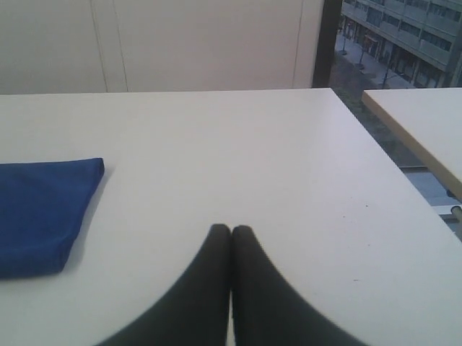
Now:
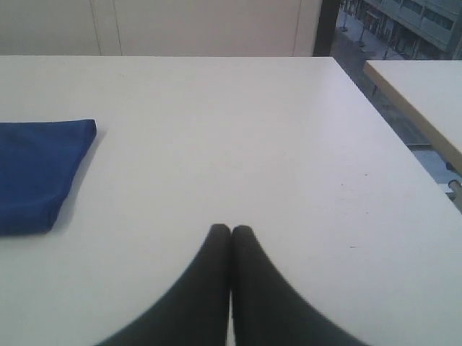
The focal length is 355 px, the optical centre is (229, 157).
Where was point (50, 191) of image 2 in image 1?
[61, 231]
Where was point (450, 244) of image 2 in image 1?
[450, 274]
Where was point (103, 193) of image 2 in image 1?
[111, 231]
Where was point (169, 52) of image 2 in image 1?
[173, 85]
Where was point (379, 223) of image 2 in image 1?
[379, 255]
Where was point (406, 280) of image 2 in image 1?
[407, 312]
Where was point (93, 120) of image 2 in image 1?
[101, 159]
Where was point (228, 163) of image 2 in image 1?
[231, 197]
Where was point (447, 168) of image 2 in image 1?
[449, 195]
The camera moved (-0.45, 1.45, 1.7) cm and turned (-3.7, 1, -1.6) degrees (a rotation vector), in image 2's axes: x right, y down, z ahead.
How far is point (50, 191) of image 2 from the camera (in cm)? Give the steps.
Match in image 1: (61, 231)
Lens distortion: small
With the camera's turn undone = (61, 231) rotated by (3.7, -1, 1.6) degrees = (54, 203)
Shift in y = 203 - 191 = 12 px
Pixels from centre = 203 - 157 = 46 px
Depth = (focal length · move down - pixels from centre · move ahead) / shift = (355 · 1.45 - 46 · 1.7) / 12 = (514.75 - 78.2) / 12 = 436.55 / 12 = 36.4 cm
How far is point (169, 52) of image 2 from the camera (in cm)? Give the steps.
Match in image 1: (173, 85)
Lens distortion: small
With the camera's turn undone = (173, 85) rotated by (3.7, -1, 1.6) degrees = (168, 59)
Shift in y = 59 - 52 = 7 px, too small to triangulate
Estimated depth ≈ 111.8 cm
